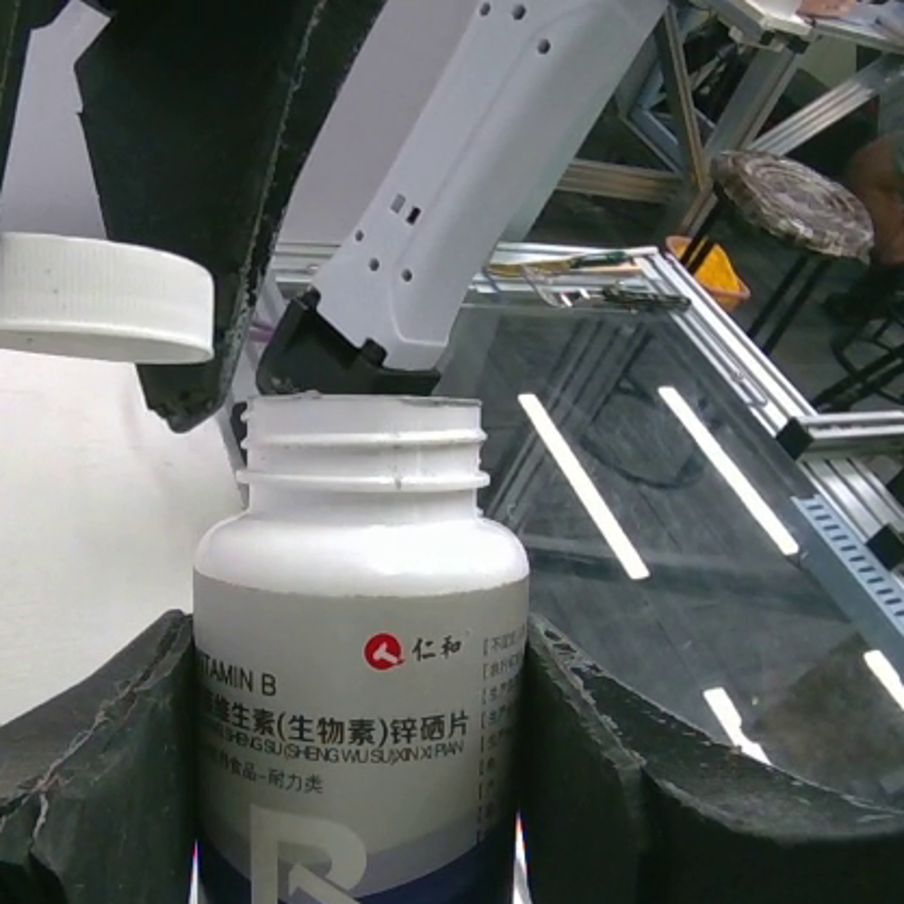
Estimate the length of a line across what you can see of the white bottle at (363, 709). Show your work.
True size ≈ 4.3 cm
Opposite edges: (203, 705), (515, 713)
Size in the image = √((515 − 203)² + (713 − 705)²) = 312 px
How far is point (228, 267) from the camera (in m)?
0.131
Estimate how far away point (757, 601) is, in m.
0.608
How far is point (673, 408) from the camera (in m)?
0.745
